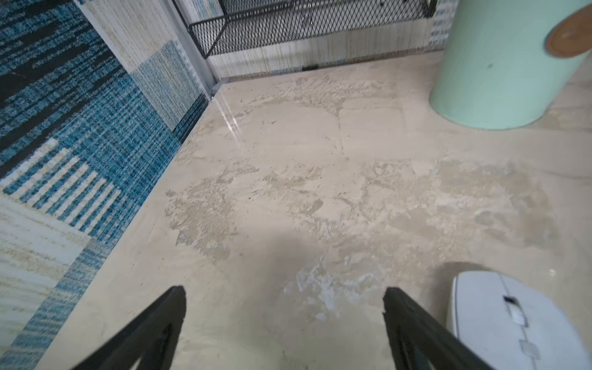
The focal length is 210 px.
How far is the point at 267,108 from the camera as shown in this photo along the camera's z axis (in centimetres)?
34.8

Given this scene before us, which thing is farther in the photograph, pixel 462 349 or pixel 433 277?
pixel 433 277

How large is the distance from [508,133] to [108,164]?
19.12 inches

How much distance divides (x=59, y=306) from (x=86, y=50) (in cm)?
30.2

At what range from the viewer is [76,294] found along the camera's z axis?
25.6 cm

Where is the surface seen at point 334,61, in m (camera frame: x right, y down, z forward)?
(0.093, -0.215, 0.403)

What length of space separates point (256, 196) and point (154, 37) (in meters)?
0.34

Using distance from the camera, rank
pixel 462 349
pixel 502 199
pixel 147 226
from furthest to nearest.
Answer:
pixel 147 226 → pixel 502 199 → pixel 462 349

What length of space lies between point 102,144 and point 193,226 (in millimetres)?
186

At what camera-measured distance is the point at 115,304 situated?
205 millimetres

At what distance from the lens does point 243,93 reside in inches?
15.88

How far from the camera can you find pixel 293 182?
0.24 metres

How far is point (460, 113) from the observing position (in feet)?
0.74

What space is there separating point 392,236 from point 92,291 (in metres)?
0.31

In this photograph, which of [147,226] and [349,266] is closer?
[349,266]

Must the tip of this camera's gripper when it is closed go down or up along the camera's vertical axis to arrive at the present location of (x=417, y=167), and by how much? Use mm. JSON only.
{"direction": "up", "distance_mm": 62}

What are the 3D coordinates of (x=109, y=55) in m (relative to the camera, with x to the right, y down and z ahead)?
(-0.257, -0.169, 0.301)

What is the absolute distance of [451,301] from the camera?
12.9cm

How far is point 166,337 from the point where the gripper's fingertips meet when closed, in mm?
51

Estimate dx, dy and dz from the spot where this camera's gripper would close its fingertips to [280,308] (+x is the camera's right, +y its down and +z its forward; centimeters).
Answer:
(-0.5, 4.6, 7.0)

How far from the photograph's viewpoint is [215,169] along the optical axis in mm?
289

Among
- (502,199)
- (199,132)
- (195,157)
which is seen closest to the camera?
(502,199)

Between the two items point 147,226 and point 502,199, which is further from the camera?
point 147,226

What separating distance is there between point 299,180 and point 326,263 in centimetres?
9.3

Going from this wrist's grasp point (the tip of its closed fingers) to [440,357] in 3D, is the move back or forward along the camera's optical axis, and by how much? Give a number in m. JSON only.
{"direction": "back", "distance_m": 0.032}

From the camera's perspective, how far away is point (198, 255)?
0.701ft

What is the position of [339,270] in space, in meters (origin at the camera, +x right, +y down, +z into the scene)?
(0.044, 0.071, 0.172)
